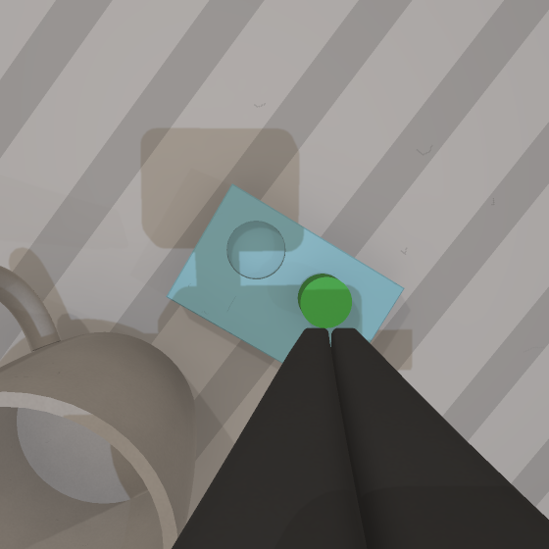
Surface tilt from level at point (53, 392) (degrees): 90
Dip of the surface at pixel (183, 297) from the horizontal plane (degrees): 0
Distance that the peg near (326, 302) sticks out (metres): 0.010
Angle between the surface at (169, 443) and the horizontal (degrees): 89
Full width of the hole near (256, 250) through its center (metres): 0.021
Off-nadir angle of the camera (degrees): 7
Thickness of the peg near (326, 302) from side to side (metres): 0.018
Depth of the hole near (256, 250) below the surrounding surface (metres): 0.004
